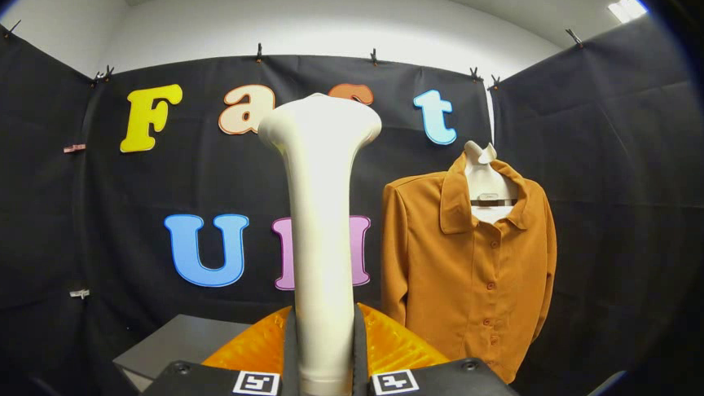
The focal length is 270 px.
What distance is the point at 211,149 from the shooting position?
852mm

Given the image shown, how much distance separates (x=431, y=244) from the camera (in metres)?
0.445

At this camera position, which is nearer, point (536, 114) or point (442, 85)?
point (536, 114)

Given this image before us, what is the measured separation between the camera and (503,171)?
49.9 cm

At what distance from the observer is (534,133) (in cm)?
93.6

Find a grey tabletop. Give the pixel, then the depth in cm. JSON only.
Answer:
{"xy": [175, 353], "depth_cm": 35.7}

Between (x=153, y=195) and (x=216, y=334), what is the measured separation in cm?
63.8

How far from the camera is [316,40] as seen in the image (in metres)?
1.003

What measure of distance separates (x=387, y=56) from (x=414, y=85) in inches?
8.27

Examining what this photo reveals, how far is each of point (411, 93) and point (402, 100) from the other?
0.229 ft

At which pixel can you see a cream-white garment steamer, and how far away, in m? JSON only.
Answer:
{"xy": [320, 214], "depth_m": 0.131}

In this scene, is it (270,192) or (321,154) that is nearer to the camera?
(321,154)

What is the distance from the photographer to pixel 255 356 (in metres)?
0.080

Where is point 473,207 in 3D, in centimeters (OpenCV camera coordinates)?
(23.3, 2.1, 47.5)

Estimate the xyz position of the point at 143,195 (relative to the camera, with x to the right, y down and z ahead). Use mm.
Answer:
(-766, -8, 765)

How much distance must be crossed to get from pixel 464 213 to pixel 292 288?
70.3 cm

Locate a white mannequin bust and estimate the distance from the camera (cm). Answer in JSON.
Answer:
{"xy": [486, 186], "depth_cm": 48.8}

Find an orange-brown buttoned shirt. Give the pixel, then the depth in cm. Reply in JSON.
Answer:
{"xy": [468, 263], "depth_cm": 44.2}

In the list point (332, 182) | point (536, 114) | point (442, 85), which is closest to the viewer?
point (332, 182)

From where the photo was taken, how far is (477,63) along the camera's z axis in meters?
1.210

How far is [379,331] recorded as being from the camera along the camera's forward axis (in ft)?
0.348
